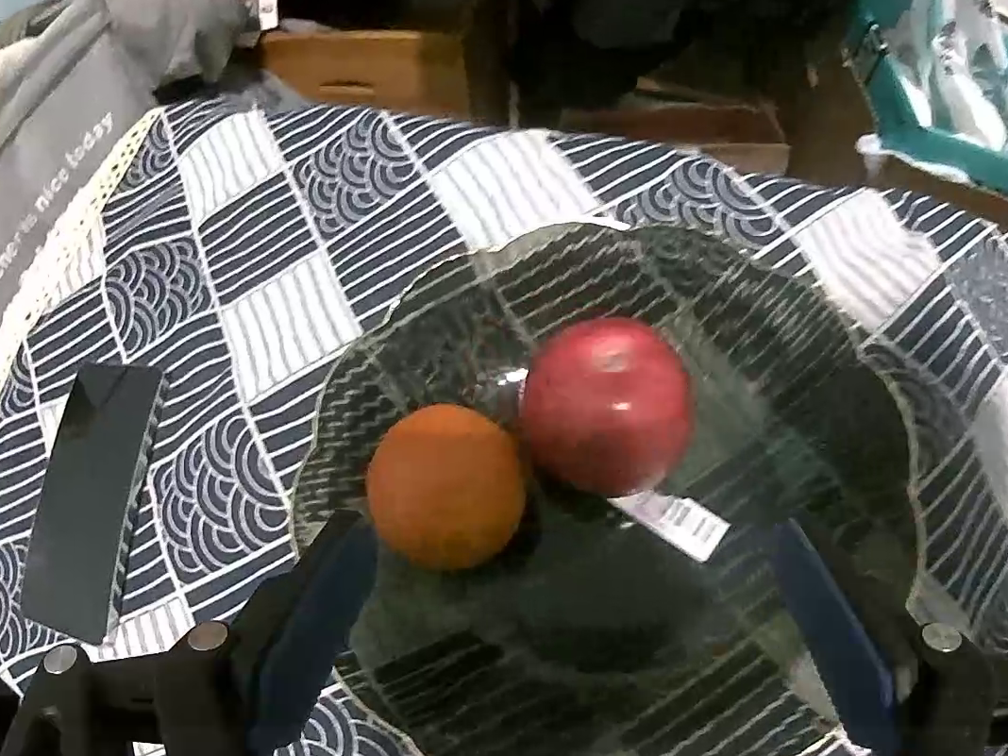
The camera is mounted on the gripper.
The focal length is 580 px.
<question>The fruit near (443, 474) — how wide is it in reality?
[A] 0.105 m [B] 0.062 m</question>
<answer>B</answer>
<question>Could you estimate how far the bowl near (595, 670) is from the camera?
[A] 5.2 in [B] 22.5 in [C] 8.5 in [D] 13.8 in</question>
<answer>C</answer>
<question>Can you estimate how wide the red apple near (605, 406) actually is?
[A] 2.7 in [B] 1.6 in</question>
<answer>A</answer>
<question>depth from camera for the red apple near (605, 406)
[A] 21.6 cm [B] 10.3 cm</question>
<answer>A</answer>
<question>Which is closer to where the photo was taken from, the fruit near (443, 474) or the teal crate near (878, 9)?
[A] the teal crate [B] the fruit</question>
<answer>B</answer>
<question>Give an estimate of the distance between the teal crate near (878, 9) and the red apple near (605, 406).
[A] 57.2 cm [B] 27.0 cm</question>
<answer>A</answer>
